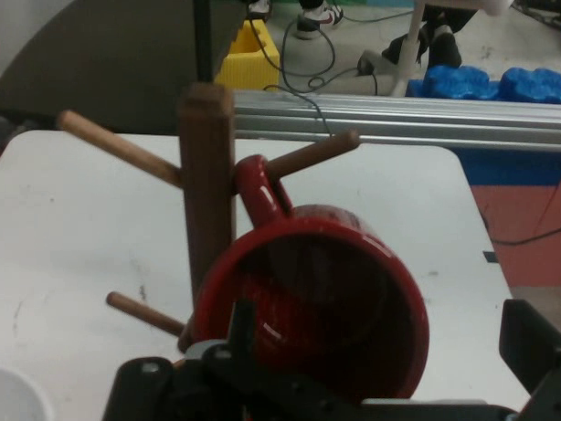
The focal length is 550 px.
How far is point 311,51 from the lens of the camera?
2268 millimetres

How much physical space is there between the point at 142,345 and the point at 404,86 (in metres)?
1.364

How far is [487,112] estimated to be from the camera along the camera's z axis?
93.2cm

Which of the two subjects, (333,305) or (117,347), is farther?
(117,347)

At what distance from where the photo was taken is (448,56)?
1.711 meters

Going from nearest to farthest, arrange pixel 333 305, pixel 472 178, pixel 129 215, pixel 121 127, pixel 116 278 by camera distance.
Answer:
pixel 333 305
pixel 116 278
pixel 129 215
pixel 121 127
pixel 472 178

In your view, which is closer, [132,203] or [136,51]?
[132,203]

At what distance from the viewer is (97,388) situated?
48.2 cm

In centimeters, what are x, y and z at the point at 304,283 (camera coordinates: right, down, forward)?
(1.4, 4.3, 32.3)

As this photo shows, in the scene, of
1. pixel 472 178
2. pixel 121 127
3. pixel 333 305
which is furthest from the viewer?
pixel 472 178

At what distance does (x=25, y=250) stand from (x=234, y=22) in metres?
0.583

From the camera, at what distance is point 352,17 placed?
252.1 cm

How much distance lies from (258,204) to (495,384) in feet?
1.199

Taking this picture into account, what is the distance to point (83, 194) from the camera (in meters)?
0.666

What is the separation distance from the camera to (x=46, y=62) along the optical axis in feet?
2.960

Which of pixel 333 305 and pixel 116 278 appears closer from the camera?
pixel 333 305

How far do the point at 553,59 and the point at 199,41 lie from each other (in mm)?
2036

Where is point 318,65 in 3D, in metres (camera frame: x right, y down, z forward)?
(0.149, -0.572, 2.181)

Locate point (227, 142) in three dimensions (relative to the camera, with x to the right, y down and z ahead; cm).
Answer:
(-2.3, -3.0, 24.1)

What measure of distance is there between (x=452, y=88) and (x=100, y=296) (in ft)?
2.440

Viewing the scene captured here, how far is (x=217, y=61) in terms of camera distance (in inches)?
35.71

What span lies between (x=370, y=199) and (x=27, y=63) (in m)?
0.599

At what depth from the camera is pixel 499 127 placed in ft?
3.060
